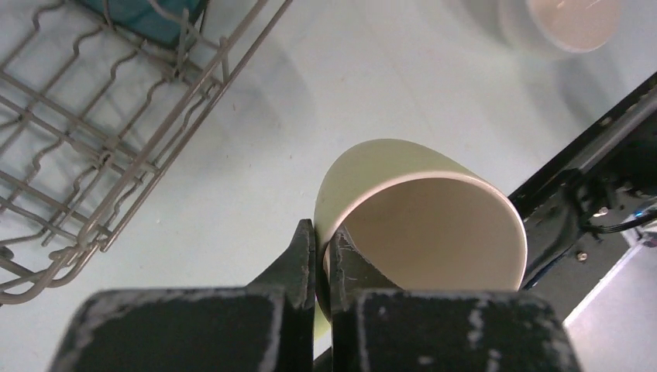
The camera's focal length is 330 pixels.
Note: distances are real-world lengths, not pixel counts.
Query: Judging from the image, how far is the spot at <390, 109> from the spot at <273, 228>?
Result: 15.6 centimeters
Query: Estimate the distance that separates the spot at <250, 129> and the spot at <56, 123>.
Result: 13.9 centimeters
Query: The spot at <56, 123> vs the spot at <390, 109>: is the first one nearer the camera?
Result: Yes
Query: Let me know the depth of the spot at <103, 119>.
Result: 25.1 centimeters
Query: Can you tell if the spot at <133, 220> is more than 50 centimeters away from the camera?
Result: No
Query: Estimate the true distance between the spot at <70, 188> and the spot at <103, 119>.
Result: 5.6 centimeters
